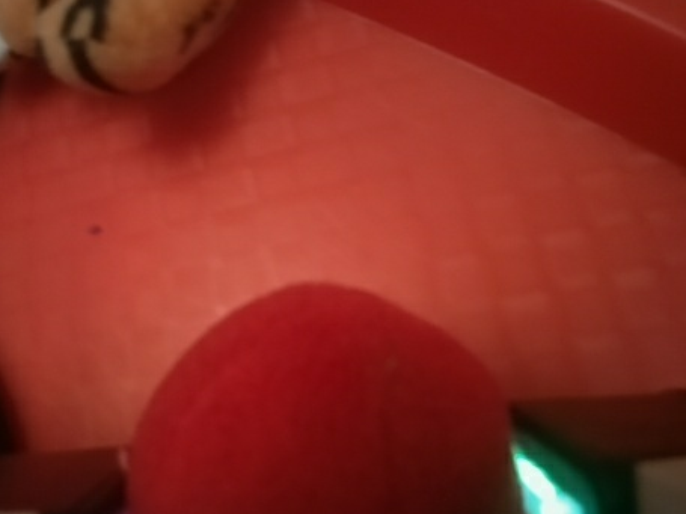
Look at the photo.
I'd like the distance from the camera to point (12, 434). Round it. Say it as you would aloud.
seven centimetres
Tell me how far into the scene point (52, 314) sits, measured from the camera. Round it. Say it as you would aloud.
eight centimetres
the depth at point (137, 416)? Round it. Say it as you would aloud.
seven centimetres
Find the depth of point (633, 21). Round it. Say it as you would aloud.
seven centimetres
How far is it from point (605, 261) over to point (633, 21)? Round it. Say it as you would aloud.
three centimetres
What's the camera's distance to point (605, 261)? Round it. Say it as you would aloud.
eight centimetres
